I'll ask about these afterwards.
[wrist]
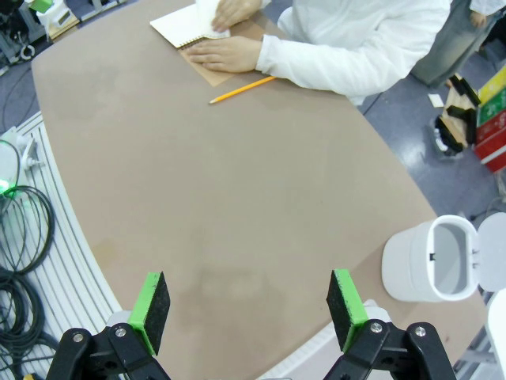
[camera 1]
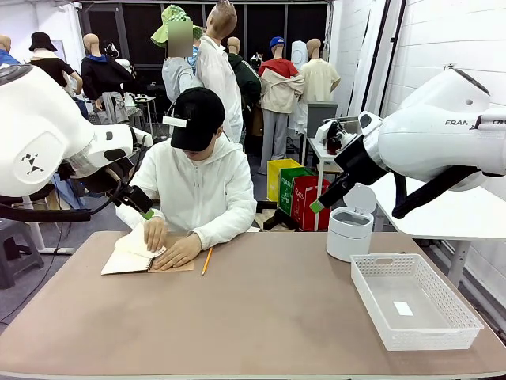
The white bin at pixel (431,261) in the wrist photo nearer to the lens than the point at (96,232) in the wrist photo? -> Yes
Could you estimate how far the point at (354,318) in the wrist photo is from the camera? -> Approximately 3.8 in
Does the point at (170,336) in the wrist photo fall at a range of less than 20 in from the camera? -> Yes
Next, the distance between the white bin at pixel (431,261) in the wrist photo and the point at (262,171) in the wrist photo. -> Approximately 12.6 in
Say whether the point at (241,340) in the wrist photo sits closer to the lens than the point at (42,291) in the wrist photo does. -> Yes
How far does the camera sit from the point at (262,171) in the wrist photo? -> Approximately 20.1 in
